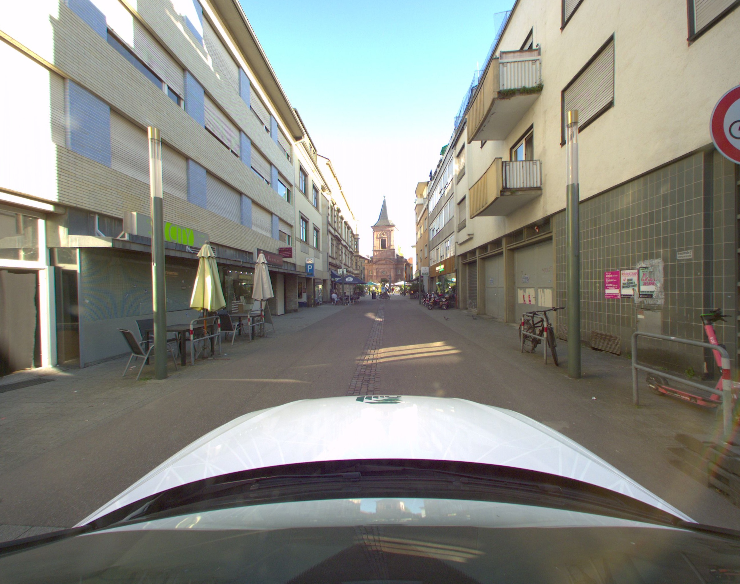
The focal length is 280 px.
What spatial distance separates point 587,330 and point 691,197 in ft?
11.5

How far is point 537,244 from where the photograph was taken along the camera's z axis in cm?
998

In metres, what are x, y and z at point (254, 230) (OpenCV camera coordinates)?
(-5.77, -2.81, 13.27)

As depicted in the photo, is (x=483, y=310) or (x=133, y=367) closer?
(x=133, y=367)

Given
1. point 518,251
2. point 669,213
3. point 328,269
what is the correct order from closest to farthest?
point 669,213 → point 518,251 → point 328,269

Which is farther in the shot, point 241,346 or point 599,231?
point 241,346

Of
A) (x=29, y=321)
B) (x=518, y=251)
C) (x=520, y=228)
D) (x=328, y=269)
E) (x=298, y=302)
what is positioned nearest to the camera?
(x=29, y=321)

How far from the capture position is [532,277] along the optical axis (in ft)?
34.1

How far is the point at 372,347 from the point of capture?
7.62m

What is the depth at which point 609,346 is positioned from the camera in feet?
20.6

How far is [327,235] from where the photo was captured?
29.1 metres

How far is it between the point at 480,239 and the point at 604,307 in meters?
8.58

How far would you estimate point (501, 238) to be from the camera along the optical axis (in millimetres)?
12208

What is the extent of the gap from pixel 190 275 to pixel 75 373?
444cm

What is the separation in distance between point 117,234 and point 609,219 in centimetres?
1140

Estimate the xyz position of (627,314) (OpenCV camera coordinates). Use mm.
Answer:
(5279, 508, 5804)

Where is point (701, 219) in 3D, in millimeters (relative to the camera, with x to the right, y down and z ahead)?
(5230, -1125, 4435)

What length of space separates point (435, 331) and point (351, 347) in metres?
3.79

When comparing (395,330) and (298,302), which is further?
(298,302)

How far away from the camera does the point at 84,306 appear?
5662mm

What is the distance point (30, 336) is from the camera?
5.44m

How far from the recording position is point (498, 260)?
44.4ft

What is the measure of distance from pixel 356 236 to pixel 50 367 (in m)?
53.9
